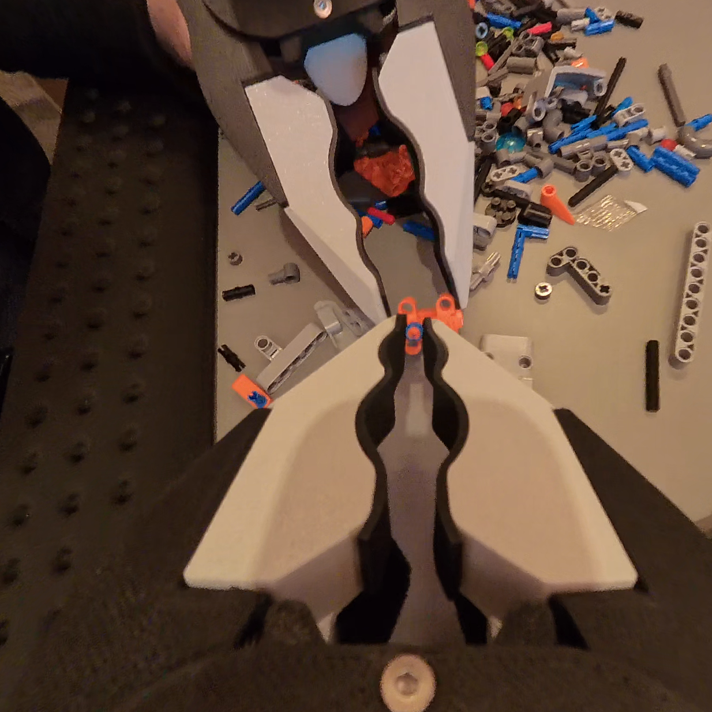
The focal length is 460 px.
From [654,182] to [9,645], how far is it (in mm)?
338

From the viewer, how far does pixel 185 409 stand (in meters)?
0.216

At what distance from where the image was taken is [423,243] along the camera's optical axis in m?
0.238

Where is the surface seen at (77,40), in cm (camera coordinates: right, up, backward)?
(-16.1, 18.7, -30.5)

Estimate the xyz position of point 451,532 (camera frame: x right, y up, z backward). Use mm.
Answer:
(15, -27, -70)

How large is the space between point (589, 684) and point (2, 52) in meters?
0.426

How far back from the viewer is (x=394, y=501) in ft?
0.621

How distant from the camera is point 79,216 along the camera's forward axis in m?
0.279

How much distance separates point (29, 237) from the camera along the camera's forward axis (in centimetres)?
31.9

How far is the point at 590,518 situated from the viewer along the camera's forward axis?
6.7 centimetres

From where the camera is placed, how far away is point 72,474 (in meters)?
0.211

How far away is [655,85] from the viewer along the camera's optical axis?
0.789 feet

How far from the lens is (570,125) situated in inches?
9.40

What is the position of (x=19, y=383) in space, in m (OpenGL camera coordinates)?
(-0.153, -0.013, -0.240)

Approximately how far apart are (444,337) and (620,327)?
0.397 feet
